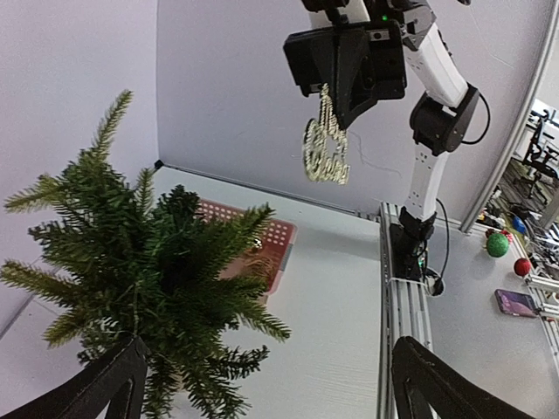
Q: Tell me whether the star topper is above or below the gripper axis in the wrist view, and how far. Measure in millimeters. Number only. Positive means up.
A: 54
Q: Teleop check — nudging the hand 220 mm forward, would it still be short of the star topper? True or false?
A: false
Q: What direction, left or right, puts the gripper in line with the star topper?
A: right
